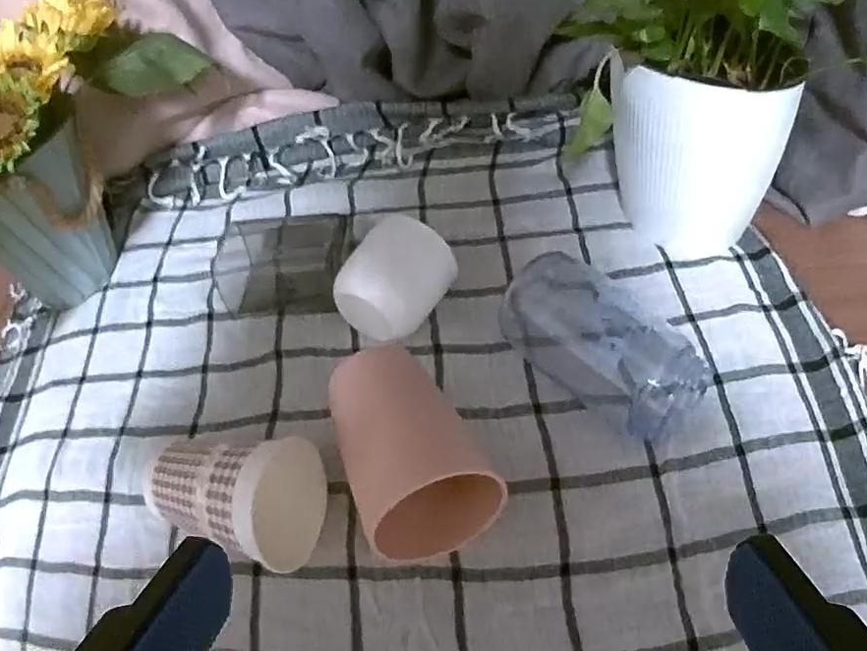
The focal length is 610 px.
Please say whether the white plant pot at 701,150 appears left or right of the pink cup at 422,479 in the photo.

right

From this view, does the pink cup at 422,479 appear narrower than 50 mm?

no

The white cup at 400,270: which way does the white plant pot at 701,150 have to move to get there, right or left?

left

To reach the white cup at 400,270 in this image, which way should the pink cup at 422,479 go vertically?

up

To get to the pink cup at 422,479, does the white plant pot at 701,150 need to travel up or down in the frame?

down

